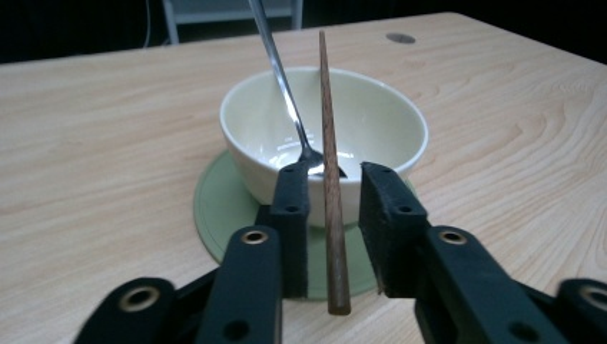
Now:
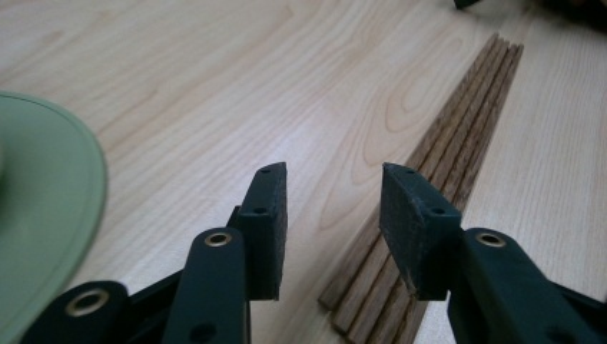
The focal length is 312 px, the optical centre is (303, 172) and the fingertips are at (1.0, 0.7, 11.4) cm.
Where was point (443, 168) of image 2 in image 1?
out of view
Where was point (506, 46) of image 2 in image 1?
out of view
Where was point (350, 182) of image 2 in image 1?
[596, 265]
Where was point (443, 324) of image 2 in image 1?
out of view
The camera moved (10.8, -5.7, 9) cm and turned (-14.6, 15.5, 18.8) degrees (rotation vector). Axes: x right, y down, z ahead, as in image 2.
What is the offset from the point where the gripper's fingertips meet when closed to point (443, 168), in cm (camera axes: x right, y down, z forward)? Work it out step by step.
In image 1: out of view, so can't triangulate
Estimated depth ≈ 16.4 cm
Right of the camera = (x − centre x) × depth ÷ focal length = (443 − 303) × 16.4 ÷ 312 = 7.4 cm
Down from the camera = (y − centre y) × depth ÷ focal length = (168 − 172) × 16.4 ÷ 312 = -0.2 cm
Offset = (right, down, depth) − fingertips = (7.4, -0.2, 16.4) − (1.0, 0.7, 11.4) = (6.4, -0.9, 5.0) cm
Would the fingertips close on that exact spot? no
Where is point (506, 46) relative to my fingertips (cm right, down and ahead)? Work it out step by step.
In image 1: out of view, so can't triangulate
Estimated depth ≈ 24.1 cm
Right of the camera = (x − centre x) × depth ÷ focal length = (506 − 303) × 24.1 ÷ 312 = 15.7 cm
Down from the camera = (y − centre y) × depth ÷ focal length = (46 − 172) × 24.1 ÷ 312 = -9.7 cm
Offset = (right, down, depth) − fingertips = (15.7, -9.7, 24.1) − (1.0, 0.7, 11.4) = (14.7, -10.4, 12.7) cm
Would the fingertips close on that exact spot? no
